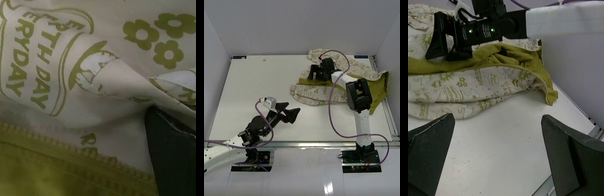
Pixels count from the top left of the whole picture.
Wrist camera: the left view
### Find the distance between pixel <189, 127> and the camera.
Approx. 12.5 cm.

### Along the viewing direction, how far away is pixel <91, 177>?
Approx. 14.0 cm.

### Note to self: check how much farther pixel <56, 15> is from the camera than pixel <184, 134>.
Approx. 2.5 cm.

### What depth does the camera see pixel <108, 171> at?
Approx. 13.8 cm.

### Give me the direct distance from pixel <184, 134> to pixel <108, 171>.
Approx. 4.5 cm.

